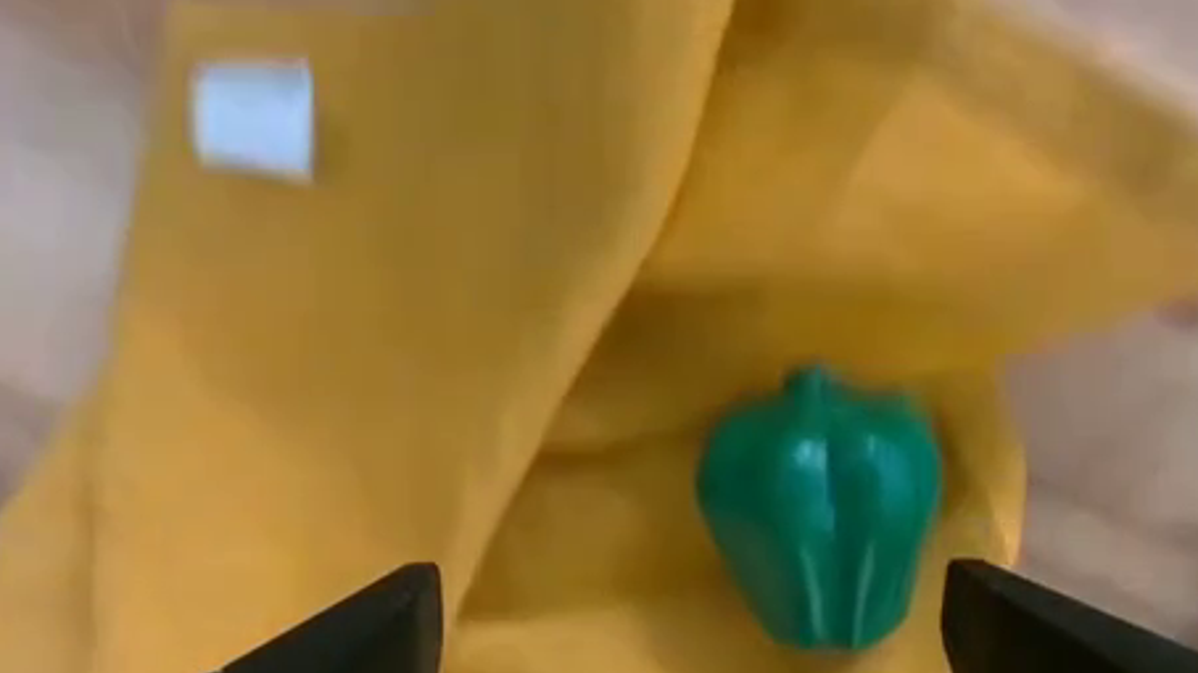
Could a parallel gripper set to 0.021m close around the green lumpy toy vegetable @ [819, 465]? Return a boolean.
False
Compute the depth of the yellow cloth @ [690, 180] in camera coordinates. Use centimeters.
16.3cm
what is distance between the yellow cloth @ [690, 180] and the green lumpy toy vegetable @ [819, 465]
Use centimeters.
5.9cm
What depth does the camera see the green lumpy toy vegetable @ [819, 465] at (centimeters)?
16.0cm
